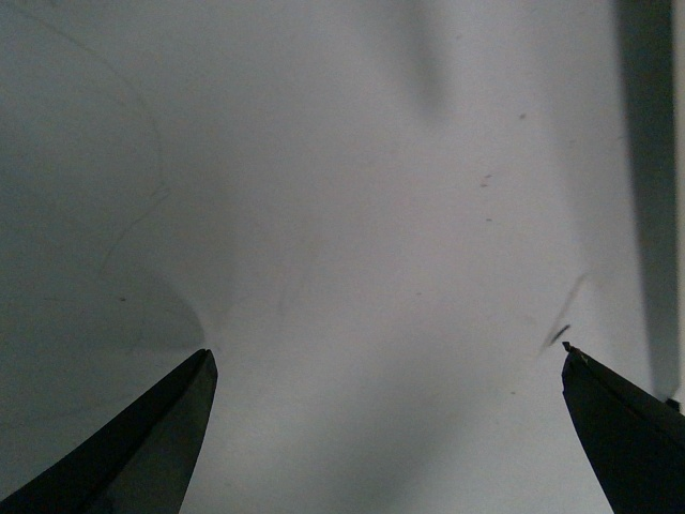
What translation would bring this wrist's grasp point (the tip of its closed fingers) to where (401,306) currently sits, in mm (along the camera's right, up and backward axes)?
(10, 7, -35)

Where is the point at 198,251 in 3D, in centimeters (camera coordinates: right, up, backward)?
(-3.3, 0.3, -9.7)

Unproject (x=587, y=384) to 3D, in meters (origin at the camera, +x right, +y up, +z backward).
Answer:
(0.052, -0.026, -0.090)

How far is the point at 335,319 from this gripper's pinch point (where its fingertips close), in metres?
0.025

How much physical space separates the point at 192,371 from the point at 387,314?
0.066 m

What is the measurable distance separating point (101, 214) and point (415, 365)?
10.9 cm

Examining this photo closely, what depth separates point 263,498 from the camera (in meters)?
0.133

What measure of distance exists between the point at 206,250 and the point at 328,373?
55mm

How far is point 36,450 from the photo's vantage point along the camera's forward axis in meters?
0.094

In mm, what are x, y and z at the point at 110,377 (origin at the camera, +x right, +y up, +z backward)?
(-53, -26, -96)

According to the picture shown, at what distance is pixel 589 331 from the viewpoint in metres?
0.215

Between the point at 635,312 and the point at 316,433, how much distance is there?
0.201 meters

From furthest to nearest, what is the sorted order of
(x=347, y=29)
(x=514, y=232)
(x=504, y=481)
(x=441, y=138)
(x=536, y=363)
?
1. (x=504, y=481)
2. (x=536, y=363)
3. (x=514, y=232)
4. (x=441, y=138)
5. (x=347, y=29)

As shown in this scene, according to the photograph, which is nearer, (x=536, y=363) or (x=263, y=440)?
(x=263, y=440)

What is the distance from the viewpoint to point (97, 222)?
0.084 metres

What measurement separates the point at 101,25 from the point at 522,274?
15.3cm

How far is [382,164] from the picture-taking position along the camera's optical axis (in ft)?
0.378

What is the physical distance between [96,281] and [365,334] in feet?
0.247

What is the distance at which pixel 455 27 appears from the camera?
0.364ft

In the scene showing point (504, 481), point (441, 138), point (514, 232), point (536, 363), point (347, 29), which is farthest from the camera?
point (504, 481)

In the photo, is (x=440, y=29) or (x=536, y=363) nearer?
(x=440, y=29)

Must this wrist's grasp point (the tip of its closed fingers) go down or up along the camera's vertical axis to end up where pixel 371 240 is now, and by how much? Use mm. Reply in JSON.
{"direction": "up", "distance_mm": 28}

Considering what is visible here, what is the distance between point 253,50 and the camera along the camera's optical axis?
88mm

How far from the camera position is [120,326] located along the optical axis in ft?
0.307

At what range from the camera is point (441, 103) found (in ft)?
0.388

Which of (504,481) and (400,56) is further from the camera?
(504,481)

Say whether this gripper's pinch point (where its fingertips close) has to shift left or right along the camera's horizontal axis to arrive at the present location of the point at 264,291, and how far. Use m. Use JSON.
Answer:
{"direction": "left", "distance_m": 0.029}
